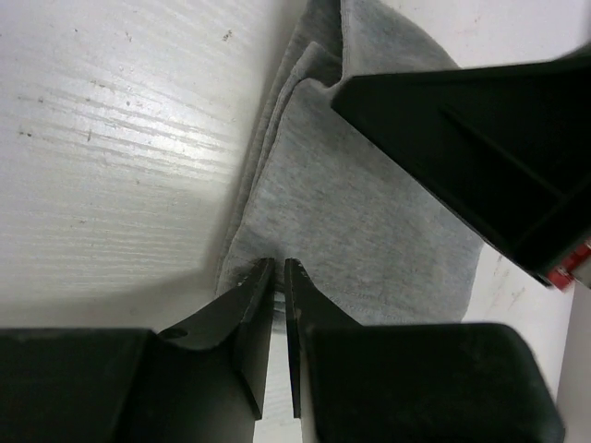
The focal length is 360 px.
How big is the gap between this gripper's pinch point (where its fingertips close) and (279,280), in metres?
0.008

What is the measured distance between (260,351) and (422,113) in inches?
3.85

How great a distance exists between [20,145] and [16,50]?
0.025 meters

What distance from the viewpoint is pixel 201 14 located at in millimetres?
129

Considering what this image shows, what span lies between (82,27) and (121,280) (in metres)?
0.079

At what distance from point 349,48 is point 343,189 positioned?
0.061m

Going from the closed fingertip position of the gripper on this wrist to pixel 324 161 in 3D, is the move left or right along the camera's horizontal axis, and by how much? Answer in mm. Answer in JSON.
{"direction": "right", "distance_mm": 21}

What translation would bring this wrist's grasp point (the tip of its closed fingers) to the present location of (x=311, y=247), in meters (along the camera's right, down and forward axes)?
(0.015, -0.007, 0.014)

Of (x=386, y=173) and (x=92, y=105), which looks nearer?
(x=92, y=105)

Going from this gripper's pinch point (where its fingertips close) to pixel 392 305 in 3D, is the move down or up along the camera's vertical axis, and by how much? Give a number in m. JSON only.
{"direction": "down", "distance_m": 0.026}

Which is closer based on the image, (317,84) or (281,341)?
(317,84)

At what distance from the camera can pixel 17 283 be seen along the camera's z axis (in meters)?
0.103

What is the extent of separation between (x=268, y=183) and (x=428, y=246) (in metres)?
0.114

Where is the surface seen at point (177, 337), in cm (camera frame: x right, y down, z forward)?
(-2.3, 2.3, 7.3)

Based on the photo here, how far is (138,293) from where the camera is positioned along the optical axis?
0.126 m

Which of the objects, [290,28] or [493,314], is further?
[493,314]

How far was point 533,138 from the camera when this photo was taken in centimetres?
11.6

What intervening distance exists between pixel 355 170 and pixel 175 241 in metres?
0.091

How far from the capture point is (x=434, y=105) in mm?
122

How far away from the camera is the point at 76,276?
113 mm

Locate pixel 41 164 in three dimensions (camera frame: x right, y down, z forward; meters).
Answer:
(-0.072, -0.018, 0.104)

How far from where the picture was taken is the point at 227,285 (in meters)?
0.143

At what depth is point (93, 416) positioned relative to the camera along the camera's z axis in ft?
0.100

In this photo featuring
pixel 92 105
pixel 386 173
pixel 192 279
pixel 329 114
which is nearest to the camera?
pixel 92 105

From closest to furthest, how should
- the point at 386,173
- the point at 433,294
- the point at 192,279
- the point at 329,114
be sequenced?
the point at 192,279 → the point at 329,114 → the point at 386,173 → the point at 433,294

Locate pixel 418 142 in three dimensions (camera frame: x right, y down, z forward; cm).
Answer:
(4.5, -2.9, 12.5)

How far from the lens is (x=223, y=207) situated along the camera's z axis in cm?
14.5
